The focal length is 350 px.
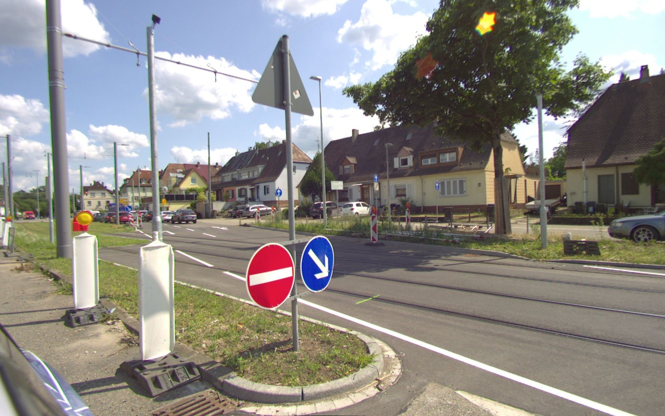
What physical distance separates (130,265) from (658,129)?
29.2 m

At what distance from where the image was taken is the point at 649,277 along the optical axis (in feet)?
21.1

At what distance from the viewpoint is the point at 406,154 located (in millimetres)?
33352

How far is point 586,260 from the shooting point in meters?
8.12

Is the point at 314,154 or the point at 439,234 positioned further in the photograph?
the point at 314,154

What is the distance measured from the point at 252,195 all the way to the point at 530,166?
36.7 metres

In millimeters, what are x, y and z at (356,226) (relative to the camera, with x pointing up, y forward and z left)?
(-938, 16708, -1433)

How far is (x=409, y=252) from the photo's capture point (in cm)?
1078

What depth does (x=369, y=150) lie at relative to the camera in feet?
128

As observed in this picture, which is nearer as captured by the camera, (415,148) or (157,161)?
(157,161)

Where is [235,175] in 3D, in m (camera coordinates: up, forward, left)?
(5.04, 57.96, 15.37)

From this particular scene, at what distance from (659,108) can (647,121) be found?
119cm

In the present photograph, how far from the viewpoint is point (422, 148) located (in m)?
33.6

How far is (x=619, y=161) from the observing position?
21.5 metres

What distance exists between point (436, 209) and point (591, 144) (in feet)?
38.2

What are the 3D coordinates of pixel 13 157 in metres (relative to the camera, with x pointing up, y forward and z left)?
(4.29, 31.01, 28.16)

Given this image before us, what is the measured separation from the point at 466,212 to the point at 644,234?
55.0 feet

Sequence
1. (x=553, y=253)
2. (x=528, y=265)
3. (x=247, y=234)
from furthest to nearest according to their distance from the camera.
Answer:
(x=247, y=234), (x=553, y=253), (x=528, y=265)

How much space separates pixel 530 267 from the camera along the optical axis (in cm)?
778

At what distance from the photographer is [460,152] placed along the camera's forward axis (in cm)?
2960

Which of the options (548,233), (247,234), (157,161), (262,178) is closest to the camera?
(157,161)

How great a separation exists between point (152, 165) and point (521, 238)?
11.2 meters

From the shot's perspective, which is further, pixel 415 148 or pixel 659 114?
pixel 415 148
